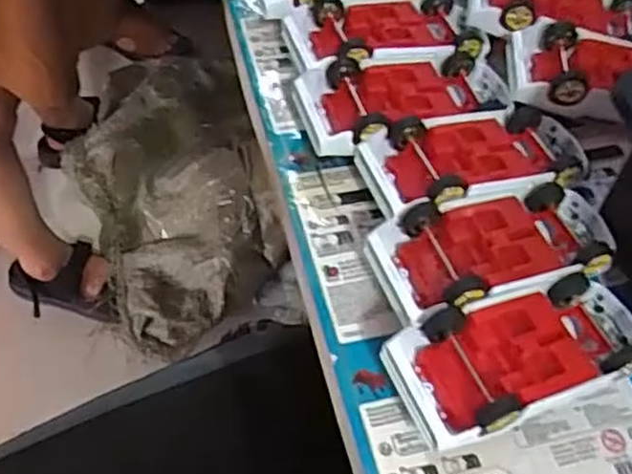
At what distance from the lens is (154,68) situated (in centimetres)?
125.2

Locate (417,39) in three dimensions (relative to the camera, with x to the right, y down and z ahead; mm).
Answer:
(62, -121, 428)

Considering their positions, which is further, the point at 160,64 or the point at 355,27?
the point at 160,64

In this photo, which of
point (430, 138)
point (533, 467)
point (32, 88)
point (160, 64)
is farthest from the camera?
point (160, 64)

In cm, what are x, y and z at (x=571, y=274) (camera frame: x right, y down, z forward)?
(12.6, 1.9, 34.4)

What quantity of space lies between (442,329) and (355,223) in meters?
0.10

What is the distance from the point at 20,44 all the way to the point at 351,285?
490 mm

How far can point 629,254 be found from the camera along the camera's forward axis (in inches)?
14.92

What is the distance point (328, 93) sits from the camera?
41.0cm

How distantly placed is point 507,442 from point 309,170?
0.18 metres

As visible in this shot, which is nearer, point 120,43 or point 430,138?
point 430,138

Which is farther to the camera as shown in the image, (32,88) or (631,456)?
(32,88)

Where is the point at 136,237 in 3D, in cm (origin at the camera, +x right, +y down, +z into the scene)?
(-29.7, 0.1, 113.7)

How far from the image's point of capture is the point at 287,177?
398mm

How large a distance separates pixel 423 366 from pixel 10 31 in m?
0.56

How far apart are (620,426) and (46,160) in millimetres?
1165

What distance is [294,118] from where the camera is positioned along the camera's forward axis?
426 mm

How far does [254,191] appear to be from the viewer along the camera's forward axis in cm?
104.1

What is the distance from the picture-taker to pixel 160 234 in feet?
3.64

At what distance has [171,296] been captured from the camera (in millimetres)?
1039

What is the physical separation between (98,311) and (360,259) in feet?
2.73

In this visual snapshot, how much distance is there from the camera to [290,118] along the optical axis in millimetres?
428

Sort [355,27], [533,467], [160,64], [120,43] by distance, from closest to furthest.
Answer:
1. [533,467]
2. [355,27]
3. [160,64]
4. [120,43]
